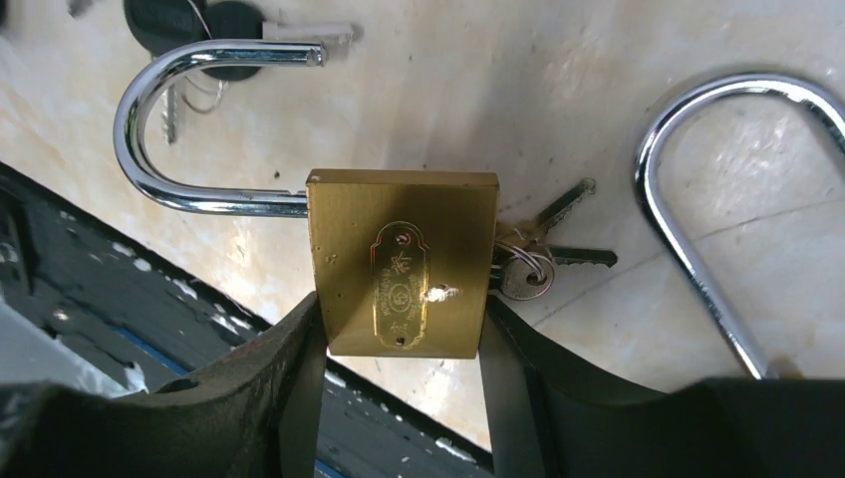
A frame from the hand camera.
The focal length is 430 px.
| the brass padlock at (400, 223) measured width | 4.8 cm. |
| closest to lens, the key at (162, 20) or the brass padlock at (400, 223) | The brass padlock. |
